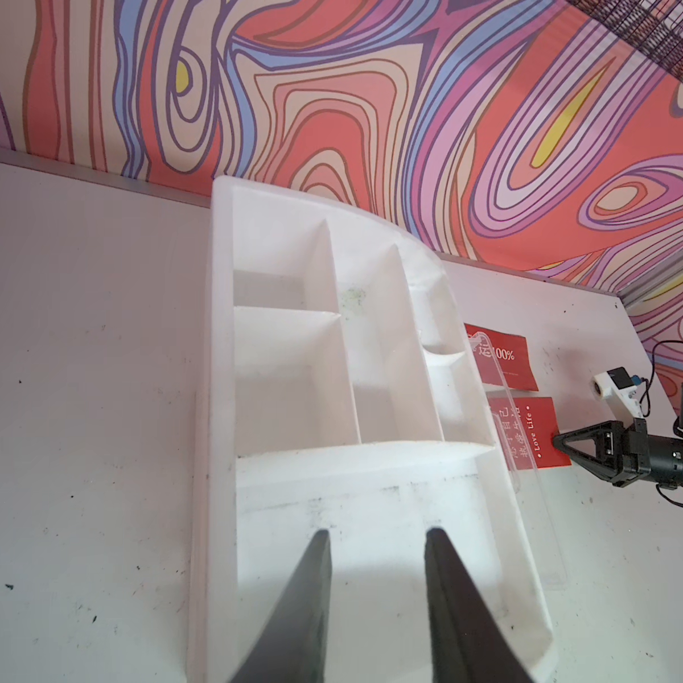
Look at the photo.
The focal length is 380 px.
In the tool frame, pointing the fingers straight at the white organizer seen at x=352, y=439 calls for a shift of 12 mm to the left and 29 mm down.
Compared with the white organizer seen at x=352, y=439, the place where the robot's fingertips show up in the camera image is lower.
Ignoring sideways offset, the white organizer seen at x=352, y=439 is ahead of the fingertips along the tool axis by 72 mm.
